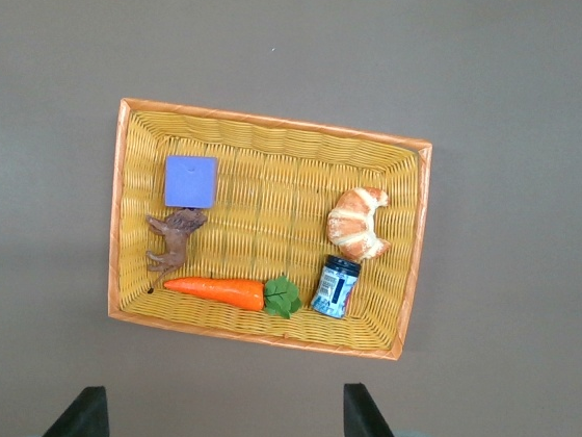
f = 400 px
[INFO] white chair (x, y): White chair not found.
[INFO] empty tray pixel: No empty tray visible.
